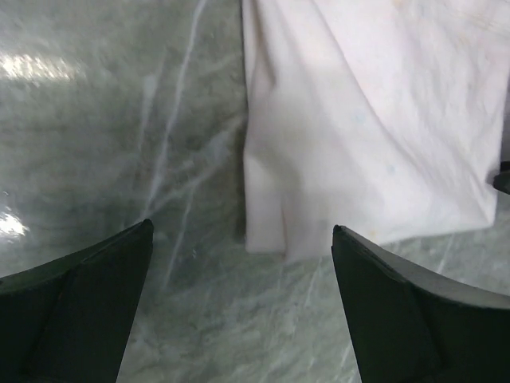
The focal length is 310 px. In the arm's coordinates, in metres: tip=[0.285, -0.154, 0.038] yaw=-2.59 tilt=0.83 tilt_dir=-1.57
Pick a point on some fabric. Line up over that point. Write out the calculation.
Fabric: at (376, 96)
Where the gripper would land: (218, 216)
Gap right in the picture ≈ 0.094 m
Gap up in the picture ≈ 0.068 m
Picture right, in the arm's axes = (cos(yaw), sin(yaw)) = (cos(-2.59), sin(-2.59)) = (-0.852, -0.524)
Picture up, in the arm's axes = (-sin(yaw), cos(yaw)) = (0.524, -0.852)
Move = gap right · picture right + gap up · picture up = 0.094 · (-0.852, -0.524) + 0.068 · (0.524, -0.852) = (-0.044, -0.107) m
Goal = tip + move = (0.285, -0.154) + (-0.044, -0.107) = (0.241, -0.261) m
Distance to move = √((-0.044)² + (-0.107)²) = 0.116 m
Lined up already (within 0.02 m)? 0.116 ≥ 0.02, so no
